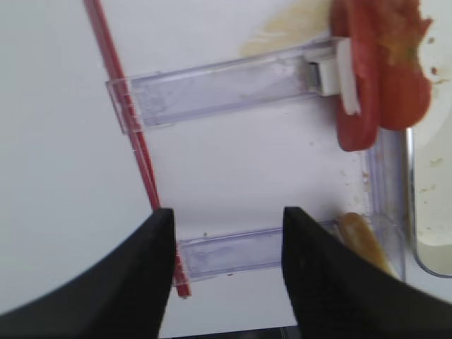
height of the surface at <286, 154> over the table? Its height is 0 mm.
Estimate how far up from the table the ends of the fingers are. I'd estimate 136 mm.
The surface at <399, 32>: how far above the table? It's 45 mm up.
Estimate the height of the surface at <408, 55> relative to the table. Its height is 47 mm.
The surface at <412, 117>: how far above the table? Its height is 51 mm.
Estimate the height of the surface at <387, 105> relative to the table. It's 46 mm up.
